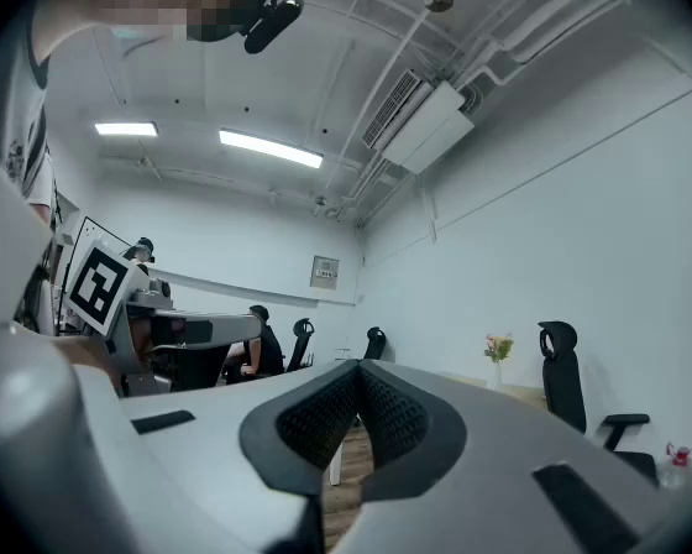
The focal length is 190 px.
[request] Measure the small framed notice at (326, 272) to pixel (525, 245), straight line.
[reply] 2.8 m
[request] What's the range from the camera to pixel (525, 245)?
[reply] 0.9 m
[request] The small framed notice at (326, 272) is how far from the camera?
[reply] 3.2 m
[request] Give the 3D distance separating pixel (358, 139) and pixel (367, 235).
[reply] 1.7 m
